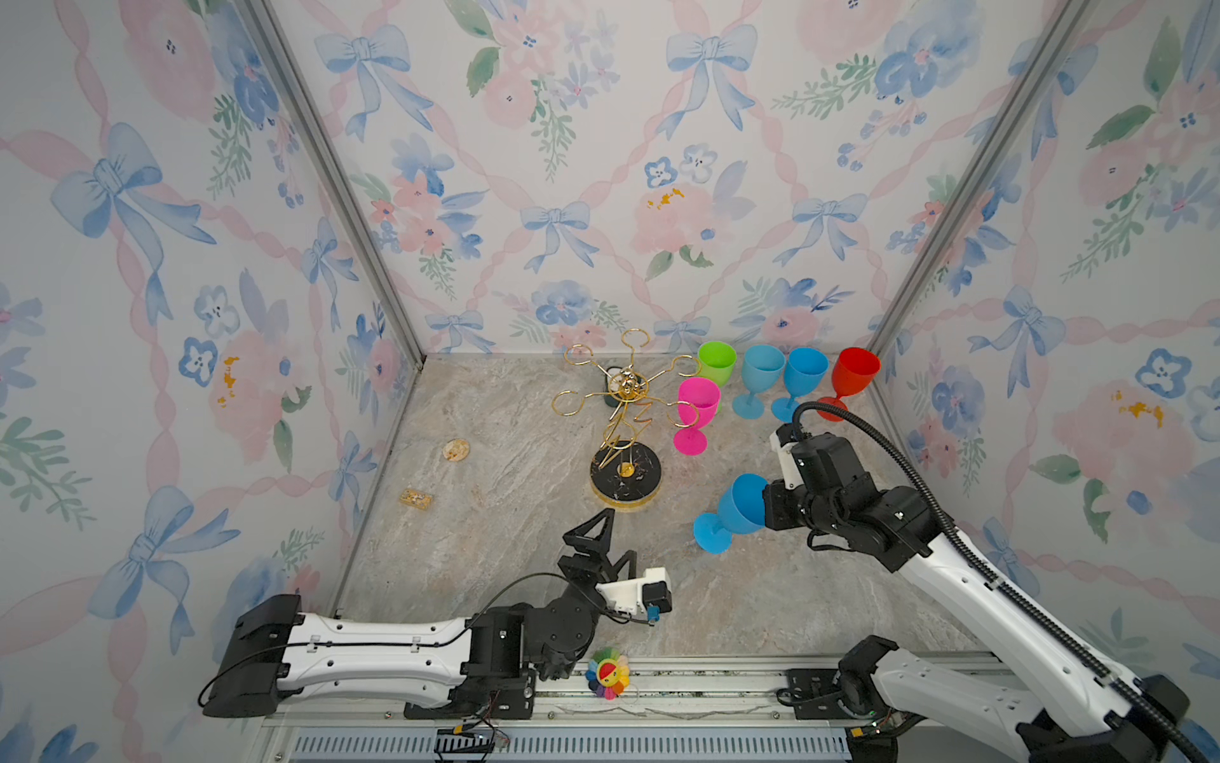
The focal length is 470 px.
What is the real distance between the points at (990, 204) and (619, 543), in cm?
94.4
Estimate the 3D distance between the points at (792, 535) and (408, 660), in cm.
71.0
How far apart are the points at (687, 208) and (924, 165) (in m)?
0.442
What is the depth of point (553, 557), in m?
0.902
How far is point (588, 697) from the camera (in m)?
0.762
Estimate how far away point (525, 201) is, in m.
0.950
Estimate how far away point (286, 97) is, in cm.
76.7
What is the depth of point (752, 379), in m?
1.022
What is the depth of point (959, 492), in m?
0.936
